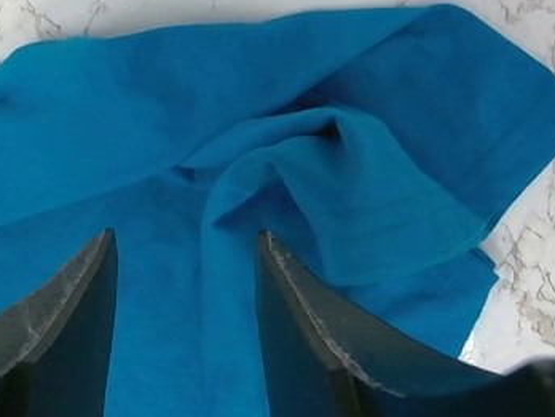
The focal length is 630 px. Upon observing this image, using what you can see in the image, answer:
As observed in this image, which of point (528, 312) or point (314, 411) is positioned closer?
point (314, 411)

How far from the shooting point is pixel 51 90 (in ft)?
0.827

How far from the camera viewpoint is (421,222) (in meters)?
0.263

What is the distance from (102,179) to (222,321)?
3.11 inches

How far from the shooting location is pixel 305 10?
273 millimetres

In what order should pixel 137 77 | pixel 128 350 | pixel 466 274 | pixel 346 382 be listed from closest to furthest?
pixel 346 382 → pixel 137 77 → pixel 466 274 → pixel 128 350

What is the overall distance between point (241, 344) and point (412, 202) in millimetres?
91

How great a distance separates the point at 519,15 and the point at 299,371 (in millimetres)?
223

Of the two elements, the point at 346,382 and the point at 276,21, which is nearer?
the point at 346,382

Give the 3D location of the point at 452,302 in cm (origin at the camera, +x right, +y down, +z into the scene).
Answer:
(7.2, 3.9, 27.5)

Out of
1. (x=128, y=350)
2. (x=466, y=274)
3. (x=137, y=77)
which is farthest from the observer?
(x=128, y=350)

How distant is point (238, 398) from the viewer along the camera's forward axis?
0.270 metres

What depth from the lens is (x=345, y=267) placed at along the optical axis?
25.7 centimetres

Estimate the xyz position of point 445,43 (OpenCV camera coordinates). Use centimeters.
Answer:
(7.0, -6.9, 26.8)

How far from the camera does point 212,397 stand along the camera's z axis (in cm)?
27.4

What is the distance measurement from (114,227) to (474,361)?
17.3 cm

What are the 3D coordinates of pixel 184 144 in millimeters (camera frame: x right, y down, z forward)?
(-39, -26, 255)

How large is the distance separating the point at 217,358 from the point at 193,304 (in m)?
0.038

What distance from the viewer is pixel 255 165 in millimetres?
243

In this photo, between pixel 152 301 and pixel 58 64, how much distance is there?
0.390ft

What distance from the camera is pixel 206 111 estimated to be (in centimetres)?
25.3

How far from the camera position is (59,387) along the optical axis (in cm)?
8.4

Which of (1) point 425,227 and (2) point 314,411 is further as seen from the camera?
(1) point 425,227
